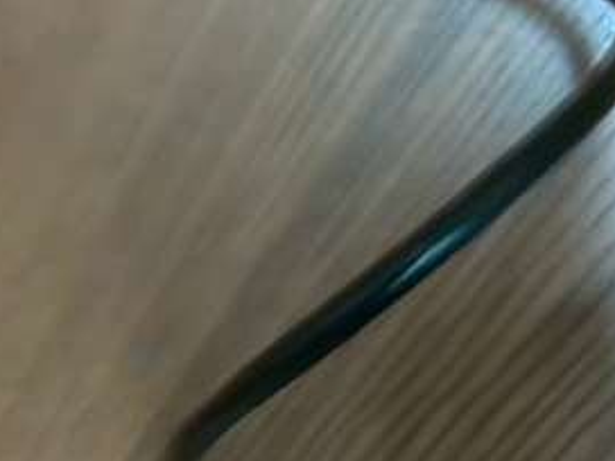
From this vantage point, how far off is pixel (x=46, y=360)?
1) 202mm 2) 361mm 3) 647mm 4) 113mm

1

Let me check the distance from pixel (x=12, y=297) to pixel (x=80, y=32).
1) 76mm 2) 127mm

1

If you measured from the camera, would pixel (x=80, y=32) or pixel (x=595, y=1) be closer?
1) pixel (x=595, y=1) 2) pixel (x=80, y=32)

1

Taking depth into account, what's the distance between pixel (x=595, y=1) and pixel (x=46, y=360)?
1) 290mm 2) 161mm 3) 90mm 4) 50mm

2

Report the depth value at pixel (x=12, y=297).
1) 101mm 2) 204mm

2

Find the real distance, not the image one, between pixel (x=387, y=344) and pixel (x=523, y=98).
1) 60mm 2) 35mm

1

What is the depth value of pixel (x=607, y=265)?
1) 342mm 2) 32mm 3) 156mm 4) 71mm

3

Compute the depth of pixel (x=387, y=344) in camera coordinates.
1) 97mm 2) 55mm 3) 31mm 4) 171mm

4

